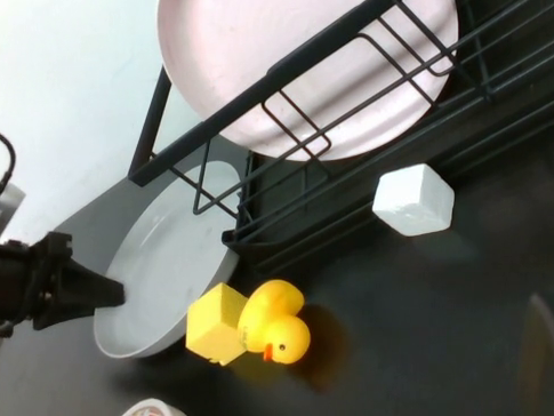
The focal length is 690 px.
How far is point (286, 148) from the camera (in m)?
0.497
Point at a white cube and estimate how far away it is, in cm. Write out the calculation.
Position in the image: (412, 200)
Edges: (372, 208), (453, 193)
Apparent span = sqrt((453 - 372)**2 + (208 - 193)**2) = 82 px
Actual span ~ 5.0 cm
Distance from the camera = focal length * actual span / apparent span = 690 * 5.0 / 82 = 42.1 cm
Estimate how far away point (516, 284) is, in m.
0.362
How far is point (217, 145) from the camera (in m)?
0.682
